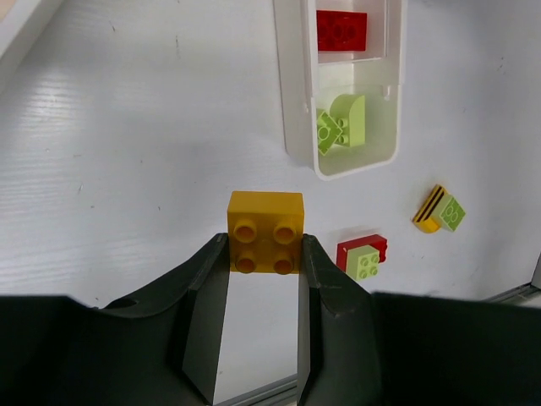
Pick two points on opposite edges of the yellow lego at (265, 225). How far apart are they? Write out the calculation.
Actual size ≈ 3.6 cm
Edge pixels: (264, 273), (266, 192)
Size in pixels = √((266 − 264)² + (273 − 192)²) = 81 px
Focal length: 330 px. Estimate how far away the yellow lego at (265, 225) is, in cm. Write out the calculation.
Depth = focal length × actual size / size in pixels = 330 × 3.6 / 81 = 14.7 cm
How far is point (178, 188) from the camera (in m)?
0.29
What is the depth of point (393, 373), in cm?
3.1
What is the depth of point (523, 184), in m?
0.57
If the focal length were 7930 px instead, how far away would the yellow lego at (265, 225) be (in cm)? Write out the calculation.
Depth = focal length × actual size / size in pixels = 7930 × 3.6 / 81 = 352.4 cm
